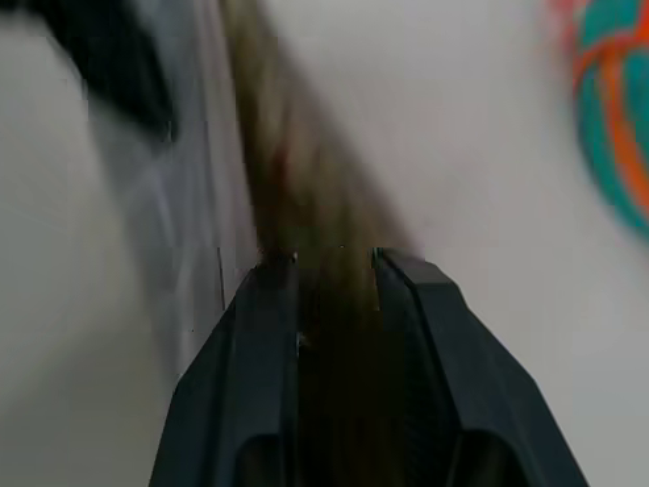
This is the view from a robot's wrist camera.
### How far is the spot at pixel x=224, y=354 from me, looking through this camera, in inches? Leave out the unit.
2.7

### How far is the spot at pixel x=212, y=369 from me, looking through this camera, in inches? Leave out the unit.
2.6

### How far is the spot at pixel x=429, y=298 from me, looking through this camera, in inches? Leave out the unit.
2.9

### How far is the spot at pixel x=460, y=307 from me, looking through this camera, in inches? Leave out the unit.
2.9

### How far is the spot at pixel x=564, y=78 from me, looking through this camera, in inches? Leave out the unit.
17.3

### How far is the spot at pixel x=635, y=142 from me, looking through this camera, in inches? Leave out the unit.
14.6

